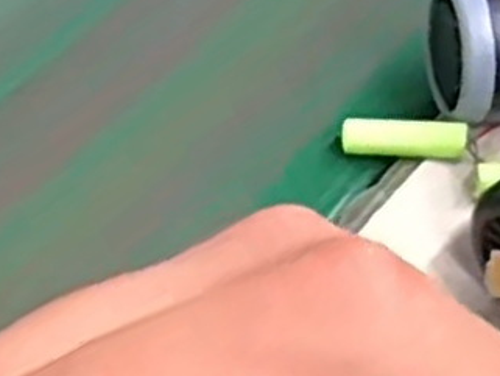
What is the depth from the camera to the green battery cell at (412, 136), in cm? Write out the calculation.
Opposite edges: (340, 136), (468, 141)
Real size across the line of sight ≈ 5.1 cm
Size in pixels = √((468 - 340)² + (141 - 136)²) = 128 px
Focal length ≈ 1120 px
Distance = focal length · real size / size in pixels = 1120 · 5.1 / 128 = 44.6 cm
